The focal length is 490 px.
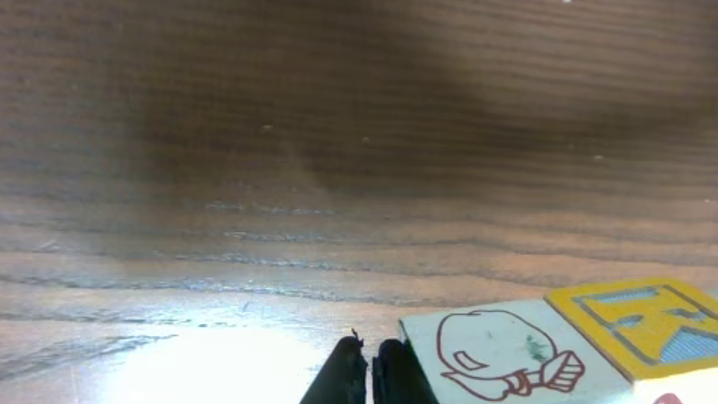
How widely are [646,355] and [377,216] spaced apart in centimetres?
9.2

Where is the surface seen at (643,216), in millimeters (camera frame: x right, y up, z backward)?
(113, -6, -191)

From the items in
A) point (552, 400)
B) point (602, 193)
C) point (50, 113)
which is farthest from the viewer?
point (602, 193)

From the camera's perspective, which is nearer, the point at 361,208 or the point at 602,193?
the point at 361,208

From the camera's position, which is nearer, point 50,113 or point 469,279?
point 50,113

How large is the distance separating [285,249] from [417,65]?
0.073 meters

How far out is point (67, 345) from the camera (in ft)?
0.461

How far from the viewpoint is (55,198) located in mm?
136

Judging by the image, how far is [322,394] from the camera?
0.070 metres

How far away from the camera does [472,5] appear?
16.2 cm

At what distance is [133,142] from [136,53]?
25mm

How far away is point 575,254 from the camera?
18.4 centimetres

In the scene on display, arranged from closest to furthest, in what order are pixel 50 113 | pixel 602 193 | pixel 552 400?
1. pixel 552 400
2. pixel 50 113
3. pixel 602 193

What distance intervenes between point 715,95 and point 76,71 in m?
0.231

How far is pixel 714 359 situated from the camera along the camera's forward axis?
0.081 m

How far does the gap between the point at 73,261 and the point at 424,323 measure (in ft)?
0.336

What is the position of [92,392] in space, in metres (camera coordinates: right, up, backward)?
(-0.077, -0.055, -0.144)

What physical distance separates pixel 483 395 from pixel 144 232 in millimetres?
107

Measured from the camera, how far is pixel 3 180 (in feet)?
0.433

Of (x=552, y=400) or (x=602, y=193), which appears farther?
(x=602, y=193)

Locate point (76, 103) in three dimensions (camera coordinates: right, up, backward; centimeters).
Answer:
(-7.7, 2.7, -13.4)

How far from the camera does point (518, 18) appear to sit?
16.7 centimetres

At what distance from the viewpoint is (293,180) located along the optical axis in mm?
153
